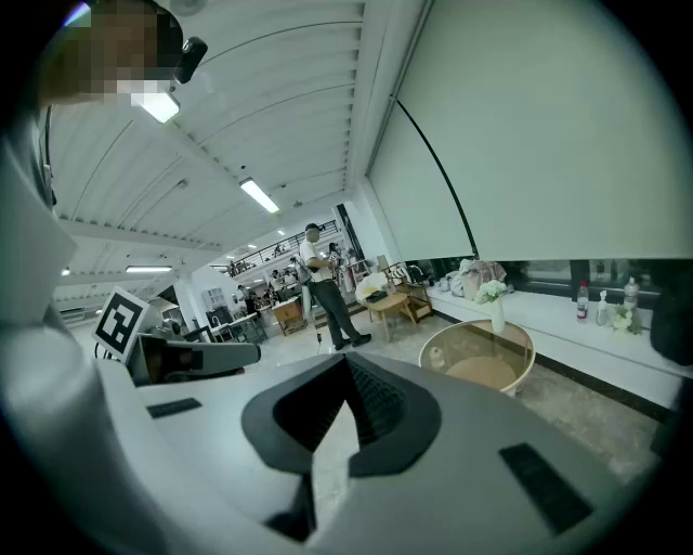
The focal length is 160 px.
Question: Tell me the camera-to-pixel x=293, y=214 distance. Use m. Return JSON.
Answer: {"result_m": 3.93}

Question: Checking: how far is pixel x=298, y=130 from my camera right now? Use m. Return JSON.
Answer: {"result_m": 1.67}

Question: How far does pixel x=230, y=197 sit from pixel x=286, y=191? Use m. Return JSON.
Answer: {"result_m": 1.09}

